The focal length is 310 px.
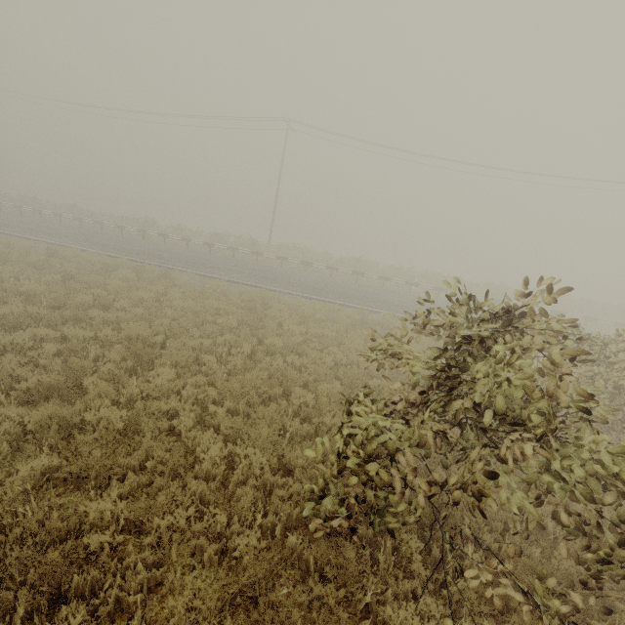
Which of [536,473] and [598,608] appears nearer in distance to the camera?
[536,473]

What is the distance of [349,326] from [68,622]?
1008 cm

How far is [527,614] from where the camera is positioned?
9.84 ft

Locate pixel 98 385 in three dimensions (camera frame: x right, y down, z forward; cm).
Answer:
(-428, 145, 624)

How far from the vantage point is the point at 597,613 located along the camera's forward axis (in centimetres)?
340

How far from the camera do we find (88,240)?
67.8ft

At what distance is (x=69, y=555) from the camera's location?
11.0ft

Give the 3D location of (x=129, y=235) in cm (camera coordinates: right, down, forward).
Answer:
(-1620, -678, 2766)

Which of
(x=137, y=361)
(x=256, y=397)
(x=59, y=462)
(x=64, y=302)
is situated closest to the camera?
(x=59, y=462)

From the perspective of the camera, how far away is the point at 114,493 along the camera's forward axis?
162 inches

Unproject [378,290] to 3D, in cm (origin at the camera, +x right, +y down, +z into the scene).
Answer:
(452, -151, 2142)

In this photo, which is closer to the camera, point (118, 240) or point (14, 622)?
point (14, 622)

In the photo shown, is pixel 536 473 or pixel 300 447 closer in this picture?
pixel 536 473

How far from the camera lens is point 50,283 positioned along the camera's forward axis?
11.7m

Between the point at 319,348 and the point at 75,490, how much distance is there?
23.0 ft

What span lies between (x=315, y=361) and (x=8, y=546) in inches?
269

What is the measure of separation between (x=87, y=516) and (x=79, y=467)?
0.66 meters

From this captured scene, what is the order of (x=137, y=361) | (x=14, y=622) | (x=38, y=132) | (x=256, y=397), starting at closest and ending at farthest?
(x=14, y=622) < (x=256, y=397) < (x=137, y=361) < (x=38, y=132)

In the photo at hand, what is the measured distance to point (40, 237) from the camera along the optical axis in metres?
19.3

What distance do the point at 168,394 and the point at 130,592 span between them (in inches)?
148

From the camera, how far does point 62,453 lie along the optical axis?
15.3 feet

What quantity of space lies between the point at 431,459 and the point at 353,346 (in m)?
4.85

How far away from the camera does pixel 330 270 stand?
26.2 metres
